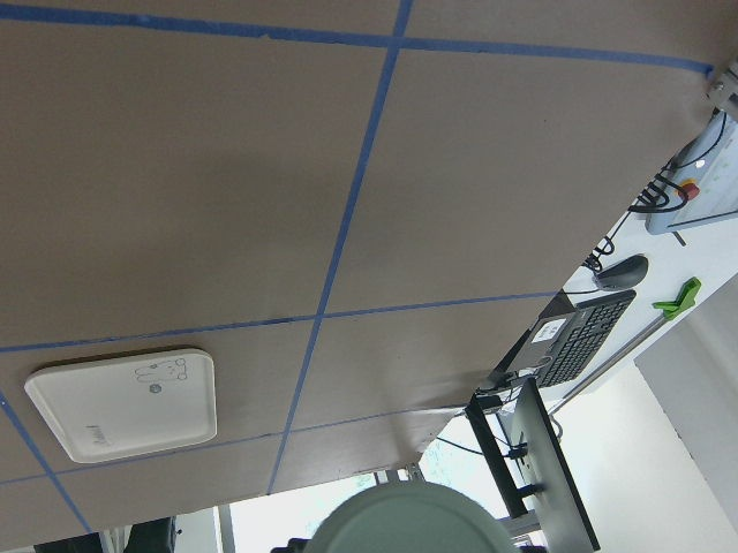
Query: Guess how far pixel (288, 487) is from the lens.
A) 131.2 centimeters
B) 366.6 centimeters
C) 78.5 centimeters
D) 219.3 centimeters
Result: A) 131.2 centimeters
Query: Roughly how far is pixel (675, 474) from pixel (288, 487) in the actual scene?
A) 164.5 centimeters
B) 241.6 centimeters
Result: A) 164.5 centimeters
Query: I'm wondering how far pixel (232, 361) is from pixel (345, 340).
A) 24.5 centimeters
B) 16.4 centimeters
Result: B) 16.4 centimeters
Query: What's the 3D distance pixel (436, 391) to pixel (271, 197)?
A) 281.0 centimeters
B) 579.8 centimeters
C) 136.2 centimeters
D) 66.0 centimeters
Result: D) 66.0 centimeters
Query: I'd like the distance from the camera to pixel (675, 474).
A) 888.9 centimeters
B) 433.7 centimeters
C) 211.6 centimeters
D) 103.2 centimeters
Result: C) 211.6 centimeters
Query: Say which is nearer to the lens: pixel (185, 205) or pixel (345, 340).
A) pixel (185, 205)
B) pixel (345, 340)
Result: A) pixel (185, 205)
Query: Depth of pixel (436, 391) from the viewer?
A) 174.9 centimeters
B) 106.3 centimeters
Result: B) 106.3 centimeters
